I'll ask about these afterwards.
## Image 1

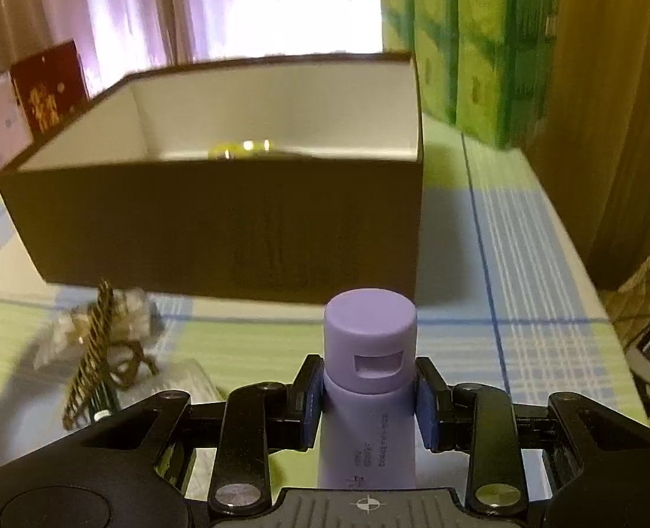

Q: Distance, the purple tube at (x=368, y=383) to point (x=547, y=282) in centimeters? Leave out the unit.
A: 26.7
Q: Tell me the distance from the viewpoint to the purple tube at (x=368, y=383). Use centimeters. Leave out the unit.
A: 11.0
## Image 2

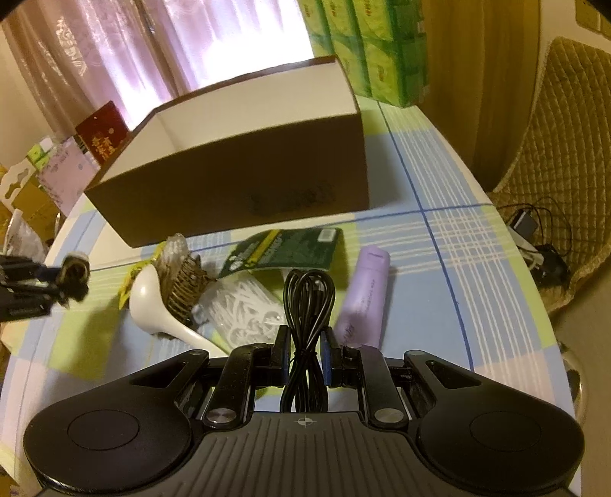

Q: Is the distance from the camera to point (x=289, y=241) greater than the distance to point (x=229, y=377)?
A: Yep
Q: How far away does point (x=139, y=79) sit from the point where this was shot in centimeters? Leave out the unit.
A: 110.4
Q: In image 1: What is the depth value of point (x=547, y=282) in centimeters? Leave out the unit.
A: 32.0
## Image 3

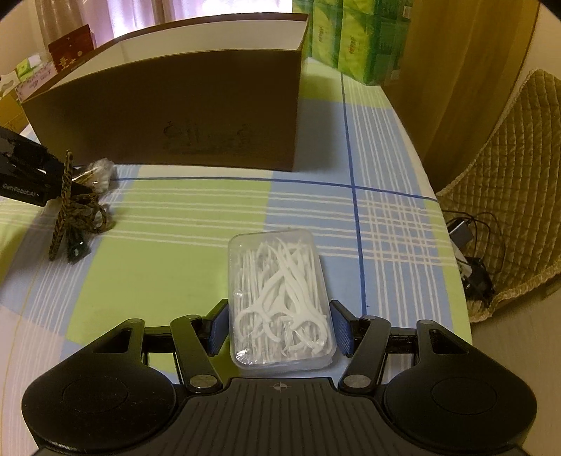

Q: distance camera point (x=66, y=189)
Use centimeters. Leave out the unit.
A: 16.3
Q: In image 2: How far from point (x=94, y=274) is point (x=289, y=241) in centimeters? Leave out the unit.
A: 33.2
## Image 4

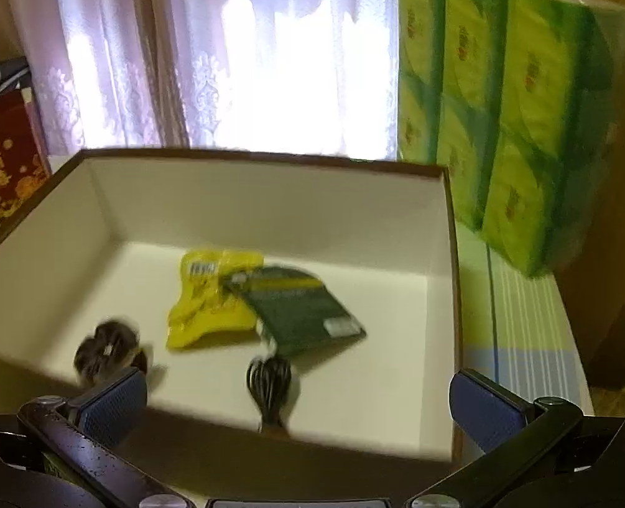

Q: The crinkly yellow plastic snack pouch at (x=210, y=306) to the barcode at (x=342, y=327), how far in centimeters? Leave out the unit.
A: 11.1
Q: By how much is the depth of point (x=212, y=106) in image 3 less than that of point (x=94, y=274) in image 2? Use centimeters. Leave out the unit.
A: 17.6
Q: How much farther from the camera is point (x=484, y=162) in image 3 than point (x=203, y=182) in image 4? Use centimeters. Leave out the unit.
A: 12.7
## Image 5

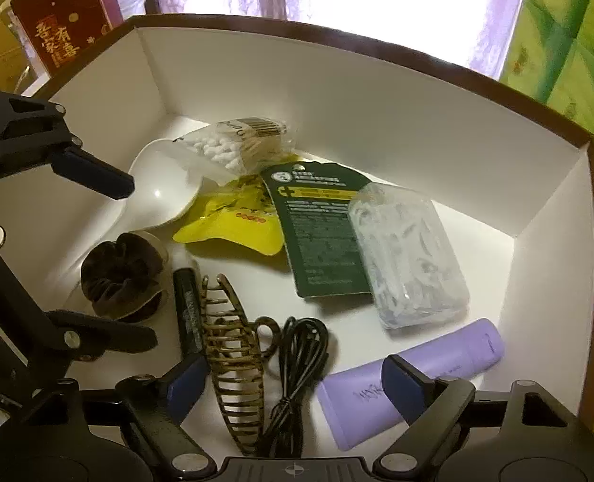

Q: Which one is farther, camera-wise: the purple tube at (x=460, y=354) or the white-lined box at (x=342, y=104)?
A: white-lined box
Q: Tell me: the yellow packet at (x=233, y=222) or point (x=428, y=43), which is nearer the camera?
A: yellow packet at (x=233, y=222)
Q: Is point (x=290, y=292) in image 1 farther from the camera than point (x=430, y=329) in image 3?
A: Yep
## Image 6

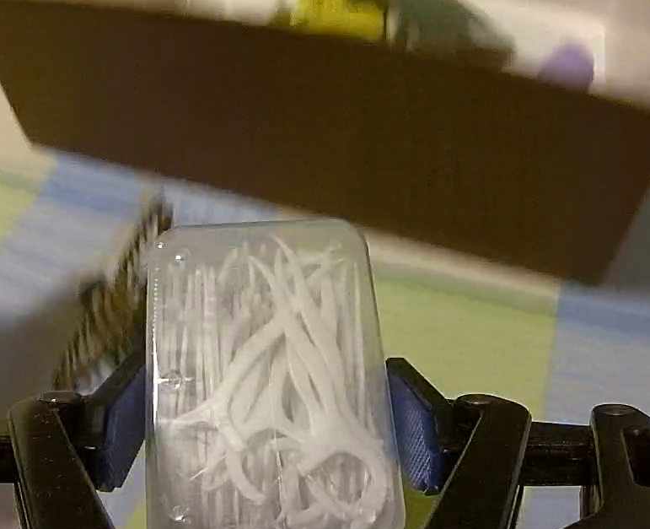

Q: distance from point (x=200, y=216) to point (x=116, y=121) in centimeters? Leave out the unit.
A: 6.7
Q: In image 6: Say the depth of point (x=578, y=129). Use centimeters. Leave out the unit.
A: 21.6
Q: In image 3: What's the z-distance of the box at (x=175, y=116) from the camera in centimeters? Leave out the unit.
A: 20.1
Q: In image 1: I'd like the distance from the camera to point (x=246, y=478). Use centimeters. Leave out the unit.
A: 6.3
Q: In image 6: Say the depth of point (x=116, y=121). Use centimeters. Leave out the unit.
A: 31.1
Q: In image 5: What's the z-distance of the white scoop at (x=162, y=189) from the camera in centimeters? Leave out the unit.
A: 25.8
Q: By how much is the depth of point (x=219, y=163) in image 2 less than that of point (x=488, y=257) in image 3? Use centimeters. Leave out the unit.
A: 25.7
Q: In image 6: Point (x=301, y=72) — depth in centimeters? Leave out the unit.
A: 24.2
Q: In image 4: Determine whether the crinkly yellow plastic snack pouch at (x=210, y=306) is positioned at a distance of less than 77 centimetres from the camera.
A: Yep
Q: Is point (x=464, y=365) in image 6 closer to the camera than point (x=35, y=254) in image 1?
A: Yep
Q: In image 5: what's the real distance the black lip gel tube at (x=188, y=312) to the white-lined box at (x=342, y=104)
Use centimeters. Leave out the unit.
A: 17.0
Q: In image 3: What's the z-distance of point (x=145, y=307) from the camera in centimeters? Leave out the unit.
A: 17.0
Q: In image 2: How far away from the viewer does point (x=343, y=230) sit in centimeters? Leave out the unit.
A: 30.4
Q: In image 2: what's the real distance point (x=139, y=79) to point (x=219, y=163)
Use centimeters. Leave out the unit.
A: 147.3
